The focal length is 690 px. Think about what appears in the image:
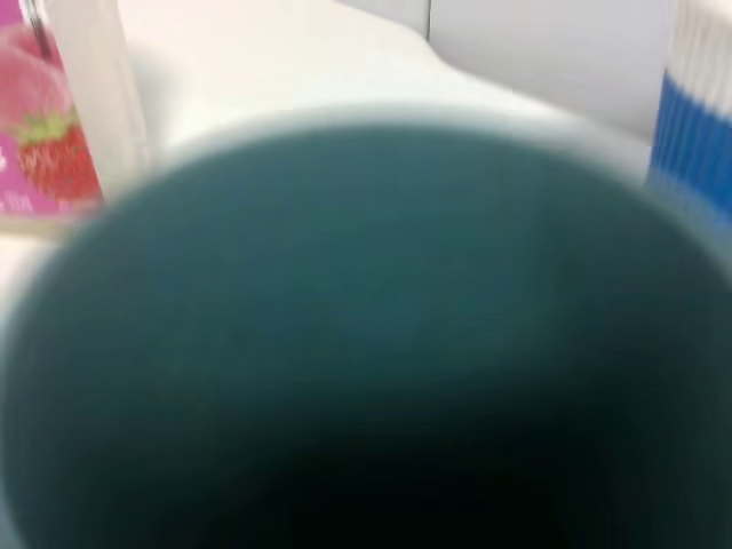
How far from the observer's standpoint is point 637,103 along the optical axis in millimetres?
313

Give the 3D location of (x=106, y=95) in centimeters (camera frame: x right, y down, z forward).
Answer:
(-8.3, -5.9, 22.5)

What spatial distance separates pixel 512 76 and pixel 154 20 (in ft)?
0.66

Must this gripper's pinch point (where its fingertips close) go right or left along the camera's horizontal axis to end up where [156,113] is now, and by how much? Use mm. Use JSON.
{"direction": "left", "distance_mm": 98}

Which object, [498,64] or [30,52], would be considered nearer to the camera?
[30,52]

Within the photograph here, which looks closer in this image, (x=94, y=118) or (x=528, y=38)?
(x=94, y=118)

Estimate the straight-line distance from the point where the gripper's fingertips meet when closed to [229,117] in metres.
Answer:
0.23

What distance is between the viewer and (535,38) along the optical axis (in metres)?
0.33

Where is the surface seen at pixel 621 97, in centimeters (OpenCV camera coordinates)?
(11.8, -8.2, 31.7)

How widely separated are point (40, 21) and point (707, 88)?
0.18 meters

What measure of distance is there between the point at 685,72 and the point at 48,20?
0.17m

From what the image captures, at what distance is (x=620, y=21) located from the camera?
11.81 inches

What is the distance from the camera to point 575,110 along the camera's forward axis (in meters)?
0.33

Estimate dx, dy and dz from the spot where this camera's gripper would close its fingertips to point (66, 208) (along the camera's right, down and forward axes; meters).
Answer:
(-0.107, -0.055, 0.120)

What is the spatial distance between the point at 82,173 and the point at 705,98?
18.8 centimetres

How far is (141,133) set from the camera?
0.833ft

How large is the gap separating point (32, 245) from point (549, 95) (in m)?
0.24

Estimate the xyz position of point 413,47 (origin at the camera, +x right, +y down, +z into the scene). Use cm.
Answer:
(2.6, -12.1, 36.3)

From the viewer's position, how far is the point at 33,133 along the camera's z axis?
220 millimetres

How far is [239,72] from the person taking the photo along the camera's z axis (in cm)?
34.3

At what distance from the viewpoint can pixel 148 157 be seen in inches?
10.36

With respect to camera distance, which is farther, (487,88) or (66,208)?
(487,88)

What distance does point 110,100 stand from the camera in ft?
0.75

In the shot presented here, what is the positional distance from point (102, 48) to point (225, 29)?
0.566 ft
